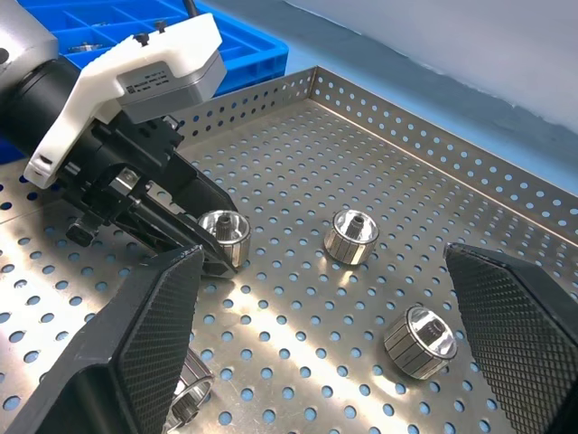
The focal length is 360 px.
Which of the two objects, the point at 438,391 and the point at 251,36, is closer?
the point at 438,391

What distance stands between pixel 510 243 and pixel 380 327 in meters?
0.172

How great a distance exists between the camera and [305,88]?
0.436m

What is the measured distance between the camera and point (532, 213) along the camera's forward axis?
34.3 centimetres

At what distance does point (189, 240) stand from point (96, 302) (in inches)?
2.56

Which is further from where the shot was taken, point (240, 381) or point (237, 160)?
point (237, 160)

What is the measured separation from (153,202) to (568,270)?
0.341 m

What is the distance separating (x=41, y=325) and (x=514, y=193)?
398 millimetres

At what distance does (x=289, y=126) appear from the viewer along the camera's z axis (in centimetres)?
39.5

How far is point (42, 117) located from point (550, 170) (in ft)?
1.677

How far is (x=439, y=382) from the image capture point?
210 millimetres

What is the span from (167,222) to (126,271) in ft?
0.174

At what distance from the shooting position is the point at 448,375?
214mm

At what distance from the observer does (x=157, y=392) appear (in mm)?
70

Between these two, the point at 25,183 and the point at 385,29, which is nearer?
the point at 25,183

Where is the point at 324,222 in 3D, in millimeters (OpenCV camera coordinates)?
(34, 6, 294)

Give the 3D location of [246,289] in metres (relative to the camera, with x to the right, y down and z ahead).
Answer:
(-0.024, 0.048, 0.231)

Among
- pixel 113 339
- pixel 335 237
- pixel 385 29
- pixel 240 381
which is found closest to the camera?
pixel 113 339

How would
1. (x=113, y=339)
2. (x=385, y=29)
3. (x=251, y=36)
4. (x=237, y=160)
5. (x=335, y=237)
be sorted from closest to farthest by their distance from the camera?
1. (x=113, y=339)
2. (x=335, y=237)
3. (x=237, y=160)
4. (x=251, y=36)
5. (x=385, y=29)

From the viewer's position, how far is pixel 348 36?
634 mm

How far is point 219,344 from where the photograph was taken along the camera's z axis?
20.1 centimetres

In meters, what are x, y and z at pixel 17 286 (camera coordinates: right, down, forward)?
(-0.153, 0.041, 0.203)

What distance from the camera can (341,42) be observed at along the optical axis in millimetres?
605
